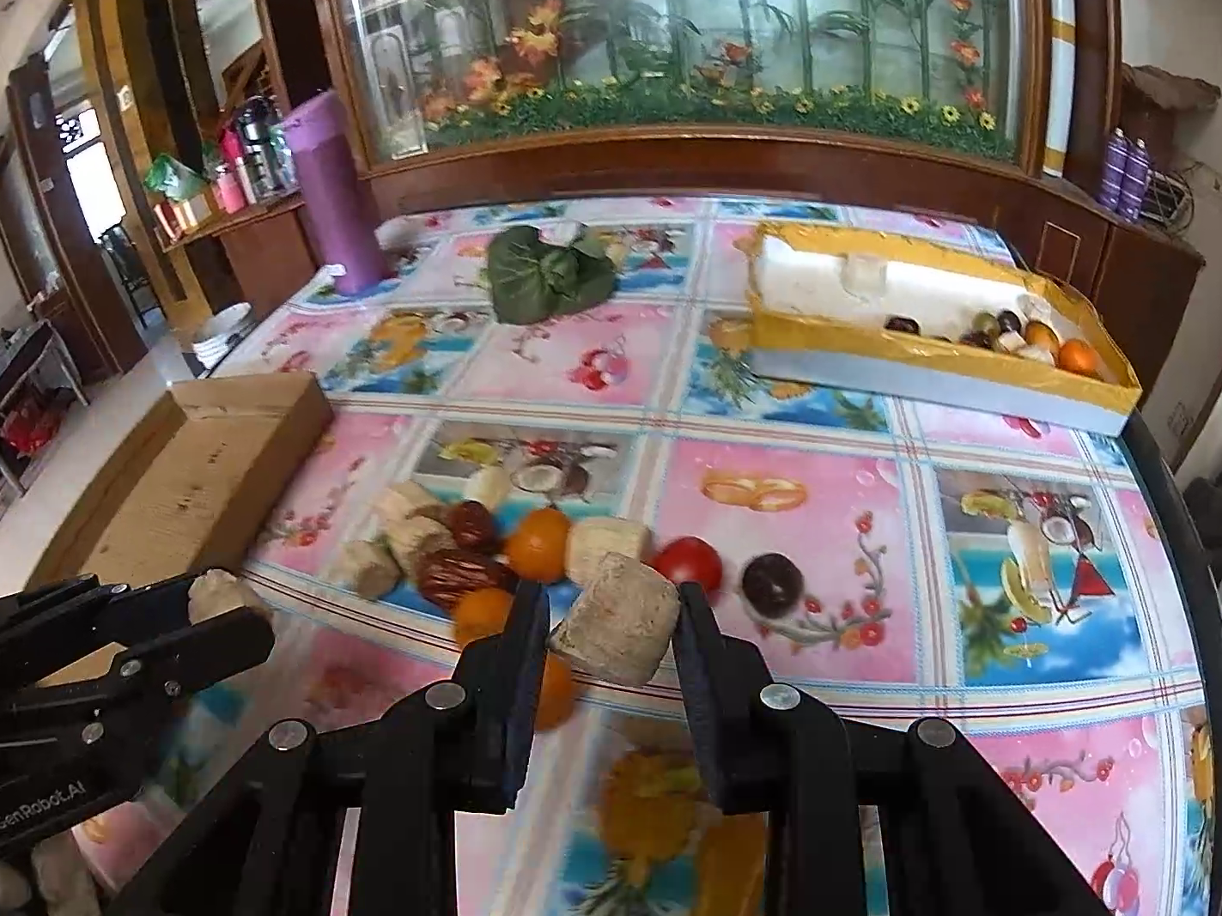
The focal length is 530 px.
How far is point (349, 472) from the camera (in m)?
0.30
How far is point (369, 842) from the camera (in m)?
0.05
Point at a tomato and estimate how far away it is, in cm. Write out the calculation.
Location: (686, 561)
Endpoints: (665, 546), (721, 583)
Span in pixels = √((721 − 665)² + (583 − 546)²) = 67 px
Actual span ≈ 2.7 cm
Distance from the camera = focal length × actual span ÷ span in pixels = 530 × 2.7 ÷ 67 = 21.4 cm
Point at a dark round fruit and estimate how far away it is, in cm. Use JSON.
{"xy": [772, 584], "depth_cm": 19.7}
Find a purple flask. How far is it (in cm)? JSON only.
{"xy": [313, 130], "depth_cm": 37.9}
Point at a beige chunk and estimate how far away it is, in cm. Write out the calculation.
Location: (614, 634)
Endpoints: (580, 596), (664, 652)
Span in pixels = √((664 − 580)² + (652 − 596)²) = 101 px
Actual span ≈ 2.1 cm
Distance from the camera = focal length × actual span ÷ span in pixels = 530 × 2.1 ÷ 101 = 11.0 cm
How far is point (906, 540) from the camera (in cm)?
22.0
